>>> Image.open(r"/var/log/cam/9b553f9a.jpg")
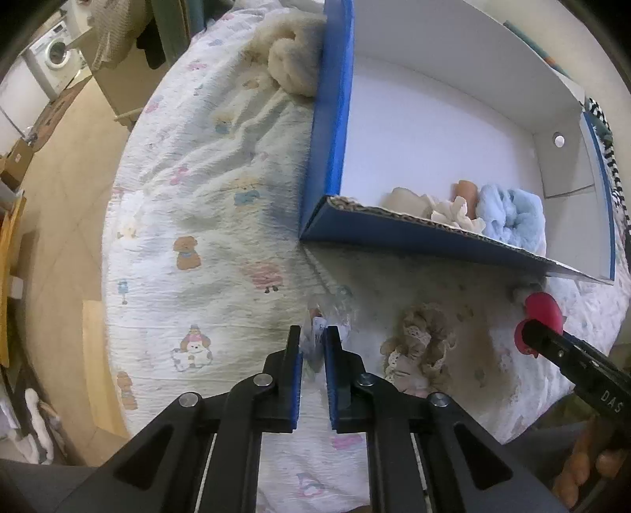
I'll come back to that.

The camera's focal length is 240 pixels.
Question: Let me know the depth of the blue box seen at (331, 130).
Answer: That's 2.8 inches.

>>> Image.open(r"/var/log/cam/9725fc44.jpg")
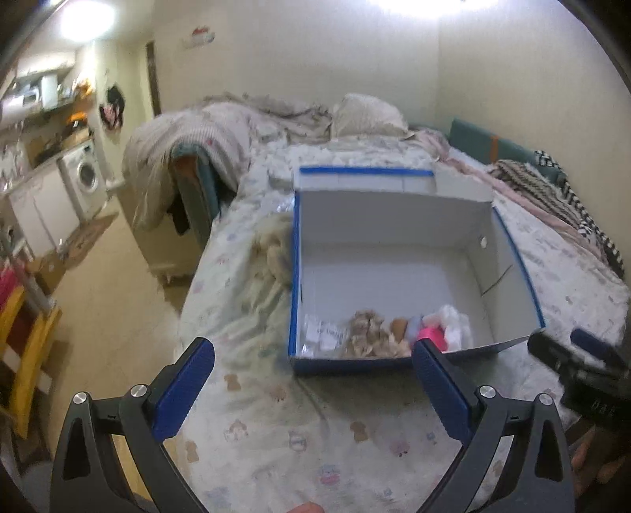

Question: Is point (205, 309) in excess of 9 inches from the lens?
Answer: Yes.

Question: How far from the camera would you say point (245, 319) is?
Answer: The depth is 14.3 inches.

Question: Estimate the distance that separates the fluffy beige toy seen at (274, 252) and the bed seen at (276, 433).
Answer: 10.7 inches

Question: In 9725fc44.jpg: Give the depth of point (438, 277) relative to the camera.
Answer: Roughly 15.1 inches.

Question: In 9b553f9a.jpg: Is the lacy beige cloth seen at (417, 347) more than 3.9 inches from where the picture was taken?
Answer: Yes.

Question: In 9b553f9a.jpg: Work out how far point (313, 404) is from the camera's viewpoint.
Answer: 5.7 inches from the camera.

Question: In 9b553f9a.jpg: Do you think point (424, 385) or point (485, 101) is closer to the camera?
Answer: The closer one is point (424, 385).

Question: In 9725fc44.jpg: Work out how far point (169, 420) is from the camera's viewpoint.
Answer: The camera is 2.4 inches from point (169, 420).

